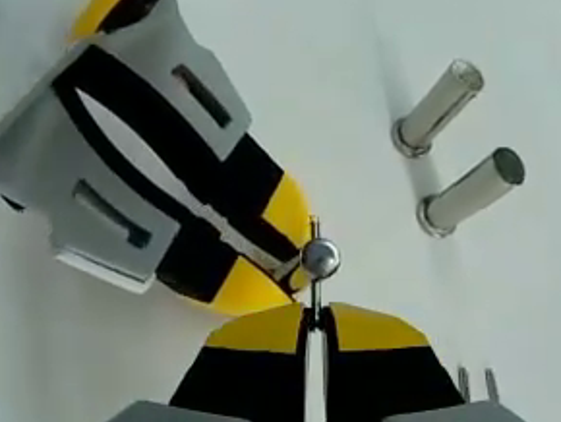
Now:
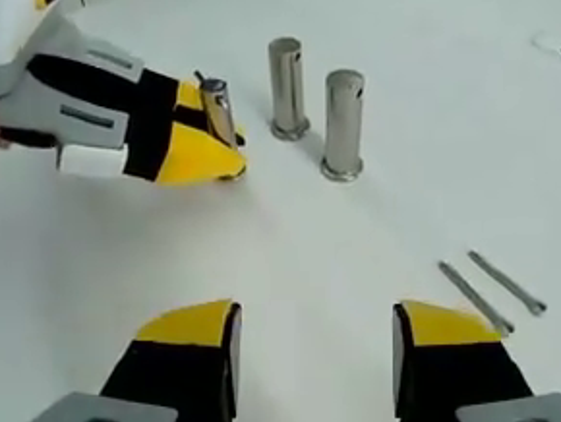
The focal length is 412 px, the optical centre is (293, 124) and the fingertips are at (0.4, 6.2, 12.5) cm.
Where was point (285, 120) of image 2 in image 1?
[413, 133]
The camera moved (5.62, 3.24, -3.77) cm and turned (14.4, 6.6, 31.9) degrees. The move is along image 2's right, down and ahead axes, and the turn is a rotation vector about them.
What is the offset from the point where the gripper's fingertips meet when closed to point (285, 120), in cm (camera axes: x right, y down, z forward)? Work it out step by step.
In image 1: (413, 133)
Lens distortion: small
With the camera's turn undone = (413, 133) rotated by (-14.4, -6.6, -31.9) degrees = (382, 180)
Shift in x = 382 − 285 = 97 px
Pixels from centre = 382 − 293 = 89 px
Depth = (focal length × move right − pixels from centre × move ahead) ÷ shift = (412 × 5.62 − 89 × (-3.77)) ÷ 97 = (2315.44 − (-335.53)) ÷ 97 = 2650.97 ÷ 97 = 27.3 cm
Right of the camera = (x − centre x) × depth ÷ focal length = (285 − 293) × 27.3 ÷ 412 = -0.5 cm
Down from the camera = (y − centre y) × depth ÷ focal length = (120 − 124) × 27.3 ÷ 412 = -0.3 cm
Offset = (right, down, depth) − fingertips = (-0.5, -0.3, 27.3) − (0.4, 6.2, 12.5) = (-0.9, -6.5, 14.8) cm
Between the fingers? no
